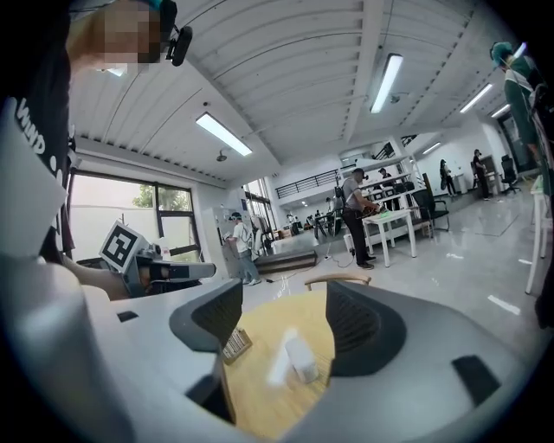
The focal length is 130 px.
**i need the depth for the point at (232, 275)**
roughly 275.7 centimeters

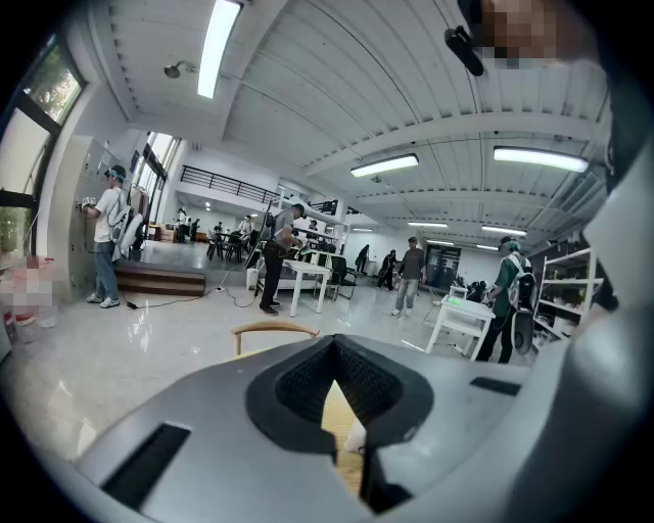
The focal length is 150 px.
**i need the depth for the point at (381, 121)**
roughly 155.5 centimeters

